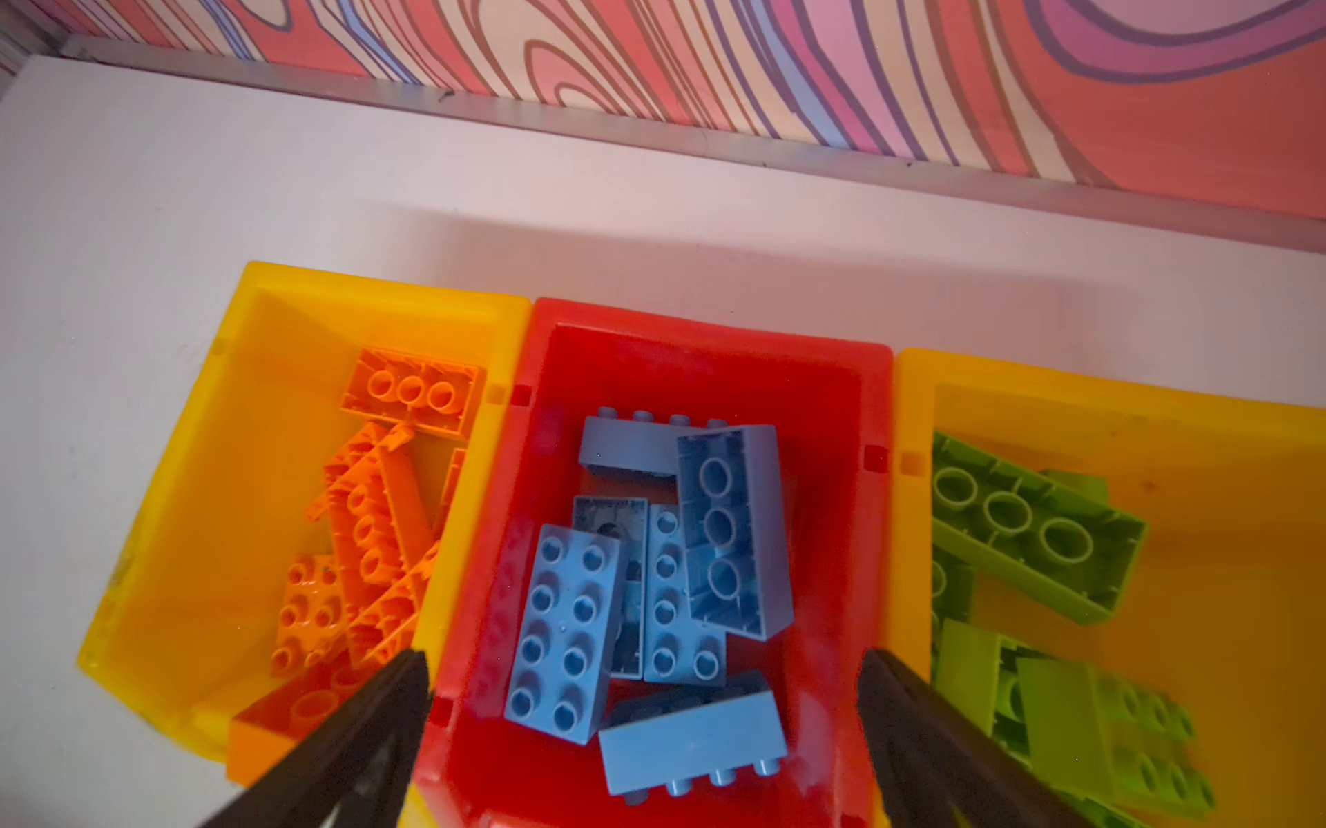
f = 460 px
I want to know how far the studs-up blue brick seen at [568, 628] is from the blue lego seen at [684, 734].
Approximately 51 mm.

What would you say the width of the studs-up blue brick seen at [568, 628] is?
Approximately 32 mm.

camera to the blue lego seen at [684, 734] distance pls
Approximately 157 mm.

